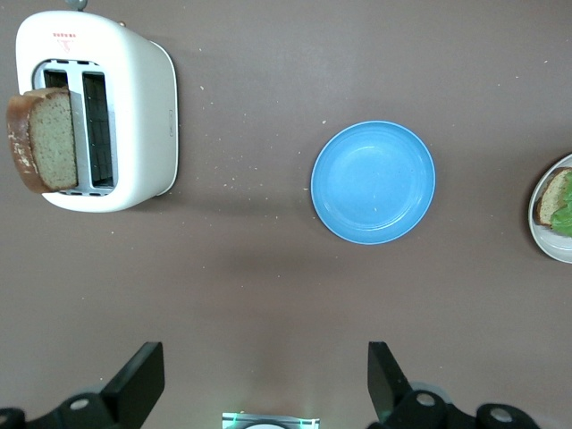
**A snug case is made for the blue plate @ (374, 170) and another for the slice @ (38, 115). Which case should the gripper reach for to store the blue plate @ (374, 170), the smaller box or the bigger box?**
the bigger box

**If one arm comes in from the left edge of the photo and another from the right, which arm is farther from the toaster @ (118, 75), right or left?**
right

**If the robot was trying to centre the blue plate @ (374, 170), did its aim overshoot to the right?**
no

